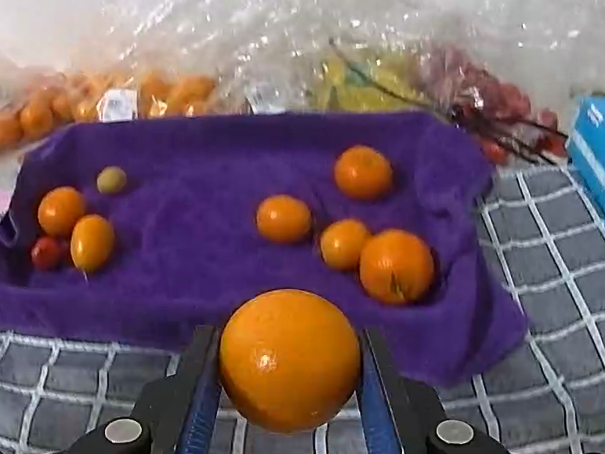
Pick the farther one: the red fruit seen at (46, 252) or the large orange seen at (290, 357).
A: the large orange
B: the red fruit
Answer: B: the red fruit
Ignore everything else; how wide is the large orange seen at (290, 357)?
A: 7 centimetres
B: 1 centimetre
C: 3 centimetres
Answer: C: 3 centimetres
